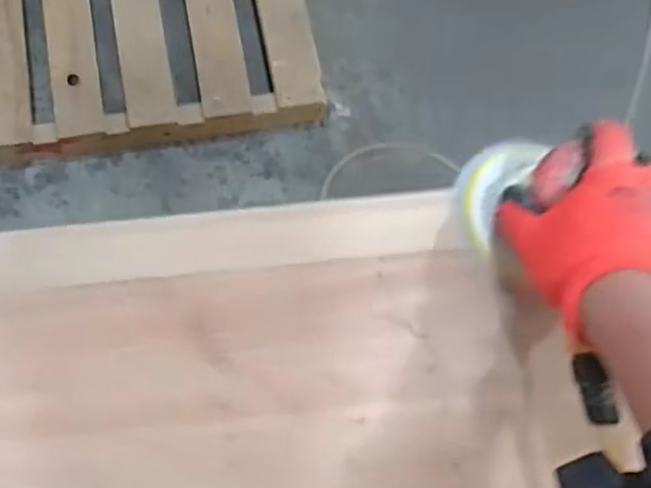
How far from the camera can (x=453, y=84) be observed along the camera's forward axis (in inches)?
58.75

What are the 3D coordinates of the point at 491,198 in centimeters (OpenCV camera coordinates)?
(11.9, -3.6, 56.2)

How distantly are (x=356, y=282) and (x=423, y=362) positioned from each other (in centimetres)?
7.7

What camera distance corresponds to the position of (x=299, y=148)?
1390 millimetres

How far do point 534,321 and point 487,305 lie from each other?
0.110 feet

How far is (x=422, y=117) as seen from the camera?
147.8 centimetres

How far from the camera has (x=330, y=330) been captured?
0.518m

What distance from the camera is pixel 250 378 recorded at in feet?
1.634

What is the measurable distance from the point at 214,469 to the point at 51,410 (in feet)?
0.429

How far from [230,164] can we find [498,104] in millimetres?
565

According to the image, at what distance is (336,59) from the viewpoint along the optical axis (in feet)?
4.844

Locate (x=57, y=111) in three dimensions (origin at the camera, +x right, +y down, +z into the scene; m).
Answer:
(-0.522, -0.258, 1.179)

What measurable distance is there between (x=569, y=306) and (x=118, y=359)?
30.6cm

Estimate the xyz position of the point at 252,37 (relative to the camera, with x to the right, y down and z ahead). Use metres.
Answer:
(-0.160, -0.428, 1.344)

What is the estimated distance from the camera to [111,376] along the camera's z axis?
48.2 centimetres

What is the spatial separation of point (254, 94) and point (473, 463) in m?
0.921

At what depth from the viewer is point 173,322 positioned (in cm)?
49.7

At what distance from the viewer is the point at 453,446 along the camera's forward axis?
20.80 inches
